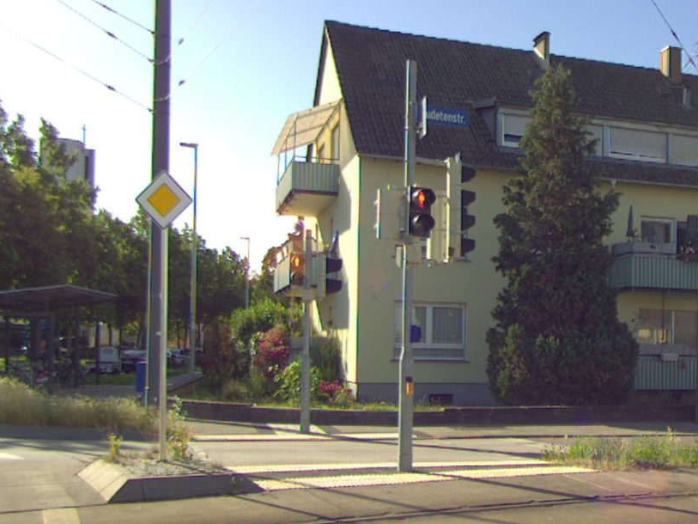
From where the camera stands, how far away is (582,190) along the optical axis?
20.1 metres

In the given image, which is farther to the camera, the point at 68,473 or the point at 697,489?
the point at 68,473

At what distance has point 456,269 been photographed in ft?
77.8

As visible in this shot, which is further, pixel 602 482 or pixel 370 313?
pixel 370 313

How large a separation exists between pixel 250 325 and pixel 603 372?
1228 cm

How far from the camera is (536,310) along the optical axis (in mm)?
19307

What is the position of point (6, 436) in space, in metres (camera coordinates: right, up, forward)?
(-4.59, -2.31, 12.15)

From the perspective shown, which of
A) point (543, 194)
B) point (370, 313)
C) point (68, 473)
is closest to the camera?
point (68, 473)

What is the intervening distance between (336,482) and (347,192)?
1610cm

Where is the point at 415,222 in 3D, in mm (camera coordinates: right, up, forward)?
(760, 427, 9471)

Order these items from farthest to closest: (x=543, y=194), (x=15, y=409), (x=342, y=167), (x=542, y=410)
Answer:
1. (x=342, y=167)
2. (x=543, y=194)
3. (x=542, y=410)
4. (x=15, y=409)

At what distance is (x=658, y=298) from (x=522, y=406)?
9533 millimetres

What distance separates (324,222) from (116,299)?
55.3 metres

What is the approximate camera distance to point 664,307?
82.1ft

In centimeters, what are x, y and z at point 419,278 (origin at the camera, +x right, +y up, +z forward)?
(198, -43, 2352)

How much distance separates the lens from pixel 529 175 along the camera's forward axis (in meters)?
20.4

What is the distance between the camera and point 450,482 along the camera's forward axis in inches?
324

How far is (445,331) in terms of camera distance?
23739 millimetres

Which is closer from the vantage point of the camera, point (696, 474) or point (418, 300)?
point (696, 474)

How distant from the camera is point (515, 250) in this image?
2020 cm

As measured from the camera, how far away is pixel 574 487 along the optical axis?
7.94 meters

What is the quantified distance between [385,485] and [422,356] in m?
15.4

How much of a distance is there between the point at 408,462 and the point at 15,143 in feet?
138
